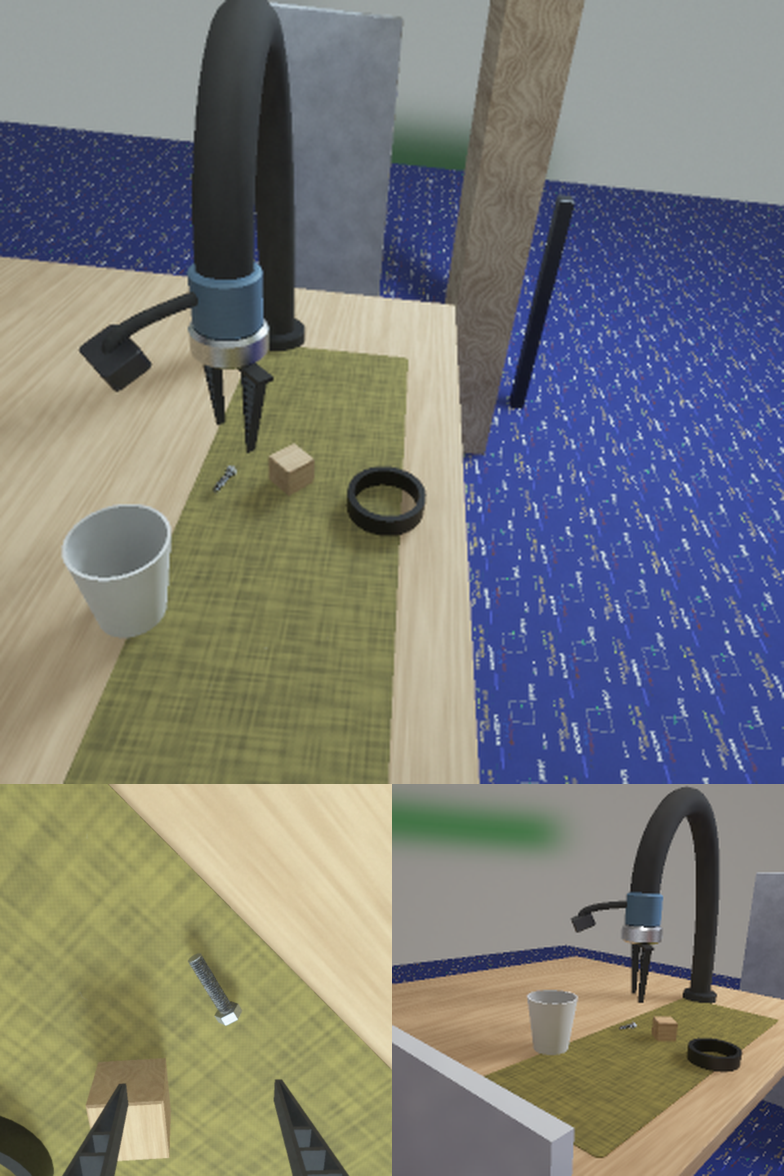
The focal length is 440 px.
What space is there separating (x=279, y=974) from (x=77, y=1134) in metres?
0.16

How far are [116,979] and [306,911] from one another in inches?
4.08

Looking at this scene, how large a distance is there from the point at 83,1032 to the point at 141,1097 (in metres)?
0.05

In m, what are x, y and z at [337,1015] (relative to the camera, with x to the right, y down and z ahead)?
(0.078, 0.019, 0.243)

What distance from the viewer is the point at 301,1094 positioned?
0.870 ft

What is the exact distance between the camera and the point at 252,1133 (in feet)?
0.91

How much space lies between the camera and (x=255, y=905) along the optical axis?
217 millimetres

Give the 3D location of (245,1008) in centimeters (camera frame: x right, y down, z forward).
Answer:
(2.7, 1.6, 23.9)

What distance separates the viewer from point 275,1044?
24.9 centimetres

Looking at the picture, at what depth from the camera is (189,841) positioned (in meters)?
0.20

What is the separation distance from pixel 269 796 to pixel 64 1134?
22.6 cm

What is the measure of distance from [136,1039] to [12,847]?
0.12 meters

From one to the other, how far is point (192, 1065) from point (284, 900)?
107 mm

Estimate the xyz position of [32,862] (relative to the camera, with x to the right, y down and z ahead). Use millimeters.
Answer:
(-76, -55, 203)

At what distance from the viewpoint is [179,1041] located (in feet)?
0.81

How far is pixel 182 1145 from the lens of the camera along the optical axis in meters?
0.28

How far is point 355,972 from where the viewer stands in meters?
0.23

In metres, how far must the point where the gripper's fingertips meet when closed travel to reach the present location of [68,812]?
0.13

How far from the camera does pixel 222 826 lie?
0.20 m
